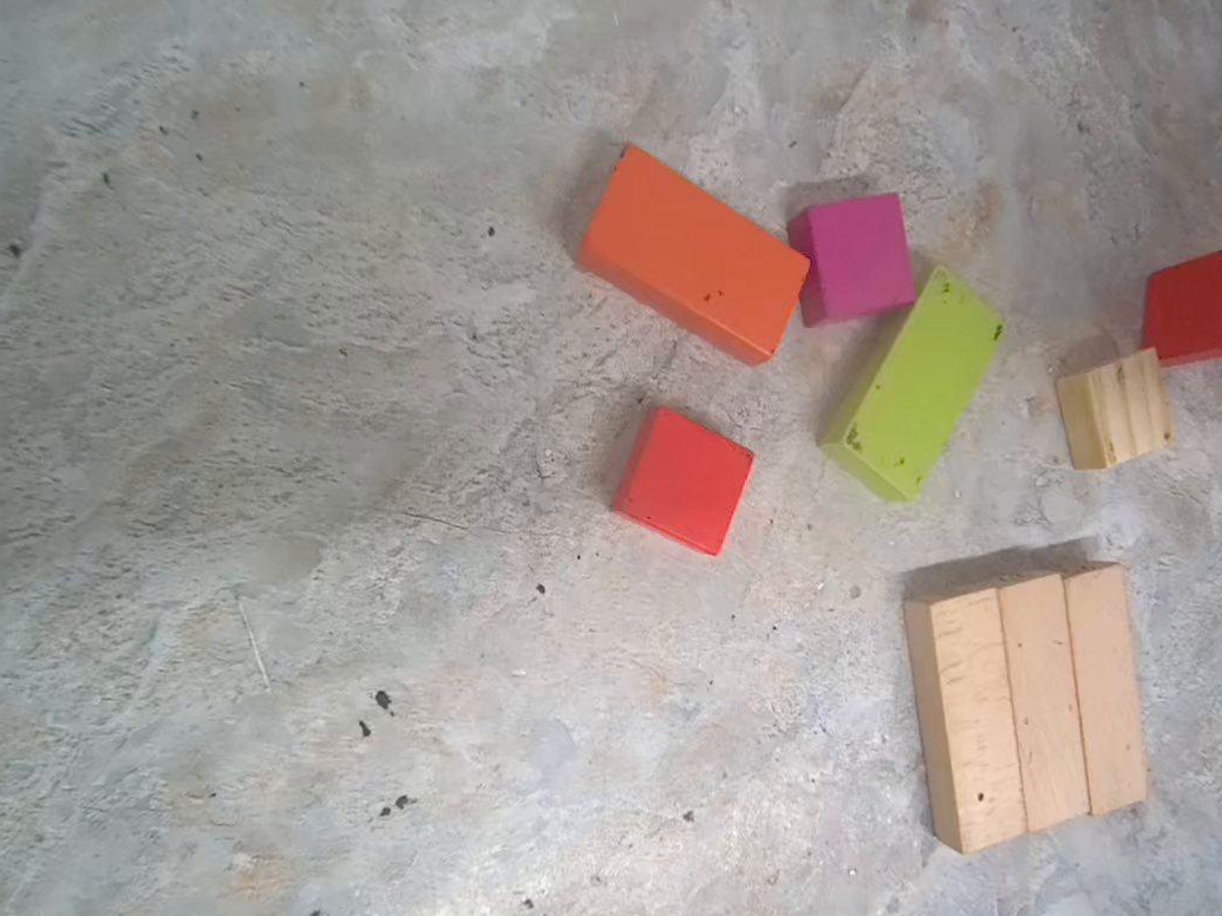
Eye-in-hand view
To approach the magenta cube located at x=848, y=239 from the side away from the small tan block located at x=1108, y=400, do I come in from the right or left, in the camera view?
Left

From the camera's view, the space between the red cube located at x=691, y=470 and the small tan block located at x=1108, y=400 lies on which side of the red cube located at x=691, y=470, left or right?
Right

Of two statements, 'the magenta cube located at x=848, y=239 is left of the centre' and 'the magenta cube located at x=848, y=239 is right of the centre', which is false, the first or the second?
The first

